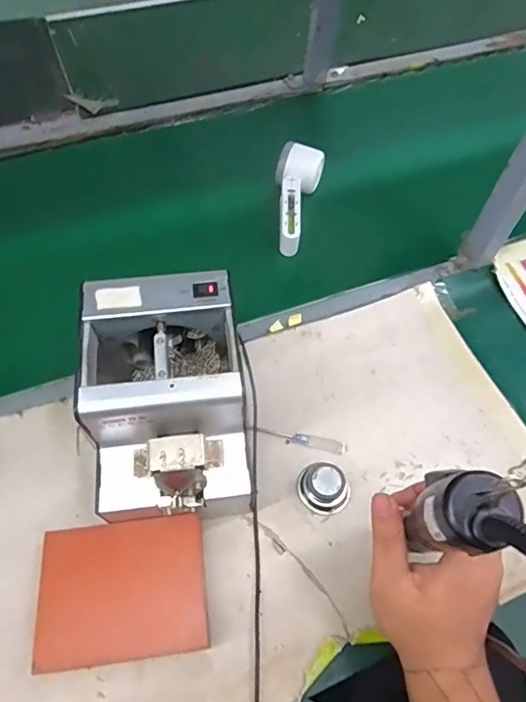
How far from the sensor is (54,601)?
39.5 centimetres

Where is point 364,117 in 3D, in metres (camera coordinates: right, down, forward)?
(0.173, -0.399, 0.851)

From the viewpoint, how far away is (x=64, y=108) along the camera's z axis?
79.1 centimetres

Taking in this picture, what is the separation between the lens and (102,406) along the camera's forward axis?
36.7 centimetres

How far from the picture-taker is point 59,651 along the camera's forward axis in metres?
0.382

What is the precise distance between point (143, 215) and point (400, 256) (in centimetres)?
38.3

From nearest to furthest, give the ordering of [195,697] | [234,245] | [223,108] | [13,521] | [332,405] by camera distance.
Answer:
1. [195,697]
2. [13,521]
3. [332,405]
4. [234,245]
5. [223,108]

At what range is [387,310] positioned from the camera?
0.590 meters

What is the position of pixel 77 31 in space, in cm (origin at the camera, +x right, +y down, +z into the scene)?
(-34.6, -59.4, 92.7)

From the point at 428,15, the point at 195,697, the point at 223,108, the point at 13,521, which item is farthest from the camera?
the point at 428,15

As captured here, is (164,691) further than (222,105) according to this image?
No

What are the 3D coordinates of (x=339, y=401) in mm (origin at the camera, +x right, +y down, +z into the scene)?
(83, 54, 541)

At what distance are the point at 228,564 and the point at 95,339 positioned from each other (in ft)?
0.755

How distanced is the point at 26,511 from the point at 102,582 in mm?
113

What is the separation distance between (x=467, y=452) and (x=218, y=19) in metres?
0.945

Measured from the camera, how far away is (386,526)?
339 mm

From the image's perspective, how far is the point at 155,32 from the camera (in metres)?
0.957

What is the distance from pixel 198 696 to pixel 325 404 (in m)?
0.286

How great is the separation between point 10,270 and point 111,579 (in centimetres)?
37.9

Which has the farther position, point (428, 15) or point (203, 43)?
point (428, 15)

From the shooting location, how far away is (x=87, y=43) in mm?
923

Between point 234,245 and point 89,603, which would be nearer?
point 89,603

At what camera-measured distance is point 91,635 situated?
39.1 centimetres
